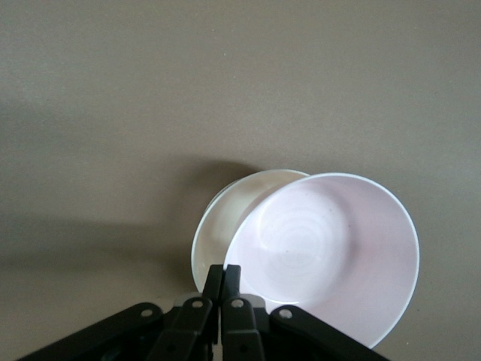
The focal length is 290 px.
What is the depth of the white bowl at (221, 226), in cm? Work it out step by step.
Physical span: about 9.9 cm
Edge pixels: (190, 262), (277, 169)
Apparent span = sqrt((277 - 190)^2 + (262 - 169)^2) = 127 px
Depth = focal length * physical span / apparent span = 290 * 9.9 / 127 = 22.6 cm
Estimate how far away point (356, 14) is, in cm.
23.8
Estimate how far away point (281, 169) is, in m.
0.241
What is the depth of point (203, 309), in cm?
11.4
